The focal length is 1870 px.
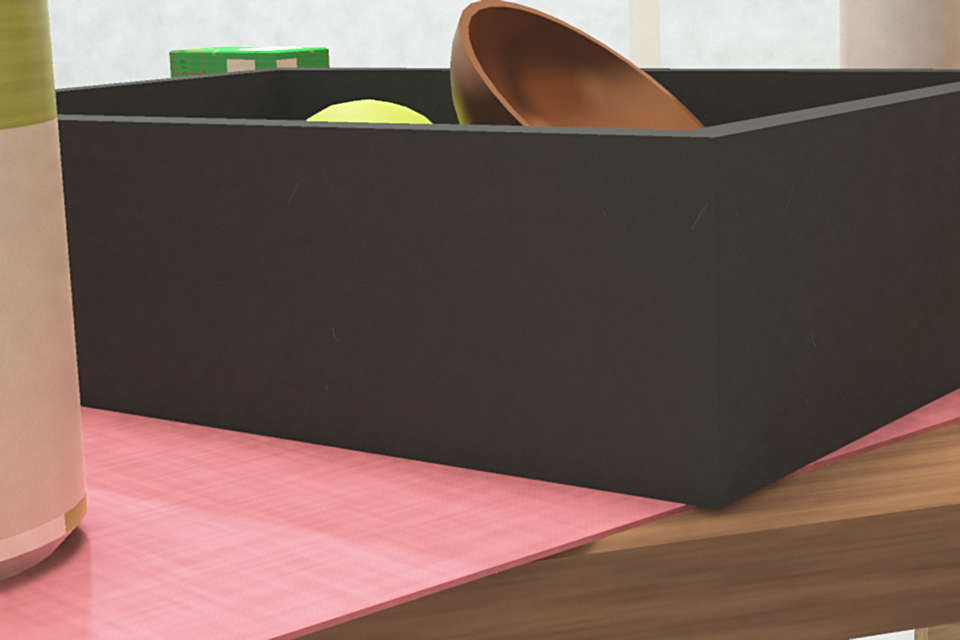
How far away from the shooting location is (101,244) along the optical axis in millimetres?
473

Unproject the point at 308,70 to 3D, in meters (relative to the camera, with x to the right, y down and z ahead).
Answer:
(-0.062, -0.090, 0.671)

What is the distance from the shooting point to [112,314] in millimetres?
475

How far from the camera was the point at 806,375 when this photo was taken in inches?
15.82

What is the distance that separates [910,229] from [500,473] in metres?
0.116

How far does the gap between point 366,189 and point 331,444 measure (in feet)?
0.205

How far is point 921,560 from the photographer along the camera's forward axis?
38.5 centimetres

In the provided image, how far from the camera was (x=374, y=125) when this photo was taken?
1.377 ft

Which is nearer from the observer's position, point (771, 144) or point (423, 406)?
point (771, 144)

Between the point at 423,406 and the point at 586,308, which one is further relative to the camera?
the point at 423,406

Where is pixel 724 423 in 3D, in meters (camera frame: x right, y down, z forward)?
(0.049, 0.021, 0.374)

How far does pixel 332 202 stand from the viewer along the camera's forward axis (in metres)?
0.424

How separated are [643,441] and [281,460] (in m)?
0.090

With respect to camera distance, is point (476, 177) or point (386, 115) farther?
point (386, 115)

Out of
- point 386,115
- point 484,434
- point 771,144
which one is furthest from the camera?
point 386,115

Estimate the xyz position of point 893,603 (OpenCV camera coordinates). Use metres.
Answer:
(0.085, 0.058, 0.384)

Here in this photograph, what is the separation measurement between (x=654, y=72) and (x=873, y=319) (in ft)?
0.589

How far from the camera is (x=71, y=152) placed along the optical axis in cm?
47.4

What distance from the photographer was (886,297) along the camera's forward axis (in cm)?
43.2

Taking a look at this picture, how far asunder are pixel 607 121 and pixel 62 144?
171 mm

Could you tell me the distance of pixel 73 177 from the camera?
0.475 m

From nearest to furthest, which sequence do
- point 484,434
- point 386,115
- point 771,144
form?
point 771,144 < point 484,434 < point 386,115

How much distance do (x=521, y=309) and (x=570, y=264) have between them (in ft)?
0.055
